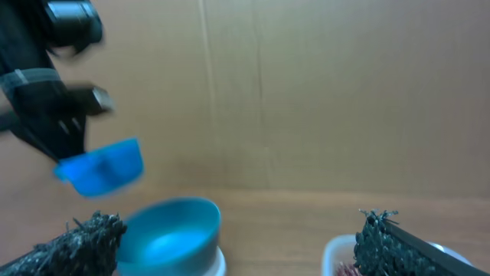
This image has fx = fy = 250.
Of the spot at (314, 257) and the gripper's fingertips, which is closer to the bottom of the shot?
the spot at (314, 257)
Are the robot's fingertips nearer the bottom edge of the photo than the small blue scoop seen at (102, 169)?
yes
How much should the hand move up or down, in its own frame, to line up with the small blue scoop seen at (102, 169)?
7.1 cm down
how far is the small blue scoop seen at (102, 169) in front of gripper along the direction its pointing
15.3 cm
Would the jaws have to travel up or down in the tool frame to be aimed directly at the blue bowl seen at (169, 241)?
down
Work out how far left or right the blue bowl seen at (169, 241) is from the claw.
12.9 cm to the left
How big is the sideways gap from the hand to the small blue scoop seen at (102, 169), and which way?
15.1 cm to the left
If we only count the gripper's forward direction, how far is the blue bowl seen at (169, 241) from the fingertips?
24.1 cm
